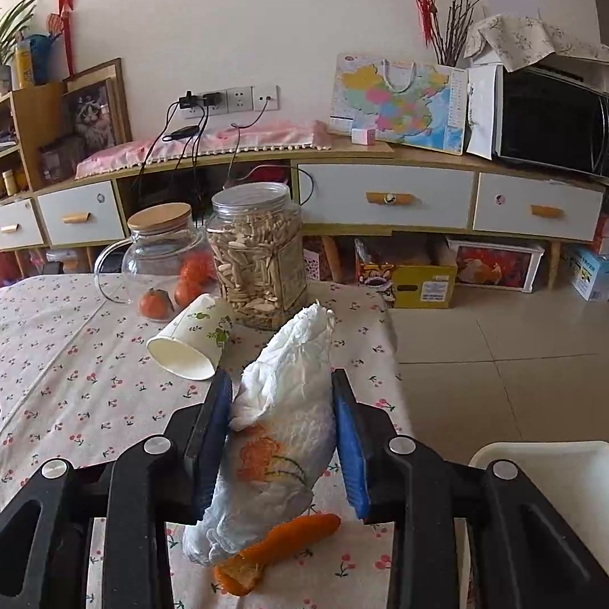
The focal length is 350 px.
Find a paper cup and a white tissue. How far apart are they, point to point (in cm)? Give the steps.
Paper cup: pixel (189, 345), depth ≈ 31.1 cm
White tissue: pixel (280, 444), depth ≈ 9.1 cm
Offset in the image plane ≈ 8.5 cm
Depth offset = 31.1 - 9.1 = 22.0 cm
Straight-line distance = sqrt(offset in the image plane^2 + depth offset^2) = sqrt(8.5^2 + 22.0^2) = 23.6 cm
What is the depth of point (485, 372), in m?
0.70
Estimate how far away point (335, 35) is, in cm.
85.7
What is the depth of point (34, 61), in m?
0.85
